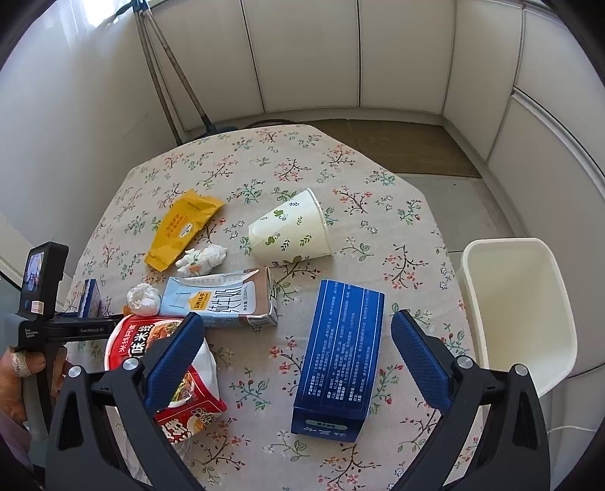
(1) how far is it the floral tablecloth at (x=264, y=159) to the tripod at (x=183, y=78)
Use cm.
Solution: 54.7 cm.
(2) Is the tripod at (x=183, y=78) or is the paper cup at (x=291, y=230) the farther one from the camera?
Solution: The tripod.
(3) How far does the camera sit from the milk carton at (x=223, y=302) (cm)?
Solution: 21.1 cm.
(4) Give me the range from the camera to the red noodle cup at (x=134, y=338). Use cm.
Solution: 15.1 cm.
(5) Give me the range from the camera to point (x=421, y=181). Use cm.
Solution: 66.7 cm.
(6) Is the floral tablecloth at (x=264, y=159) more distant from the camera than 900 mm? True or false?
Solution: False.
